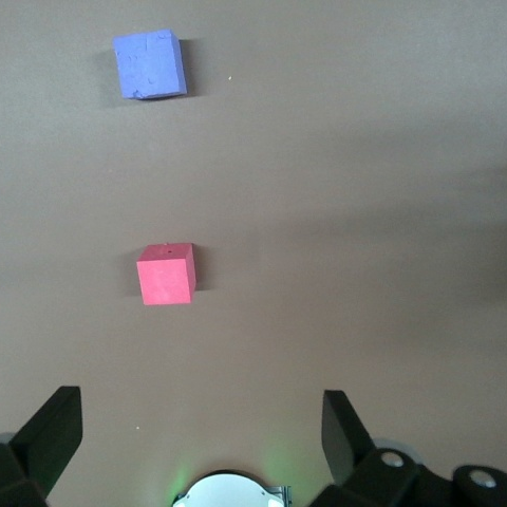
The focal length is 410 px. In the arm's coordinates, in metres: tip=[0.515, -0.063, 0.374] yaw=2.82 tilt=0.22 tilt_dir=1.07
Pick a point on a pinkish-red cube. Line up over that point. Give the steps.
Pinkish-red cube: pixel (165, 264)
Where the gripper would land: (231, 216)
Offset right in the picture ~ -0.078 m
Offset up in the picture ~ -0.046 m
Picture right, in the arm's axes = (cos(yaw), sin(yaw)) = (cos(2.82), sin(2.82)) = (-0.949, 0.316)
Picture up, in the arm's axes = (-sin(yaw), cos(yaw)) = (-0.316, -0.949)
Move = offset right * picture right + offset up * picture up = -0.078 * (-0.949, 0.316) + (-0.046) * (-0.316, -0.949) = (0.089, 0.019) m
New position = tip + move = (0.515, -0.063) + (0.089, 0.019) = (0.604, -0.044) m
Length of the move = sqrt(0.089**2 + 0.019**2) = 0.091 m
Lined up to begin with (within 0.02 m)? 0.091 >= 0.02, so no
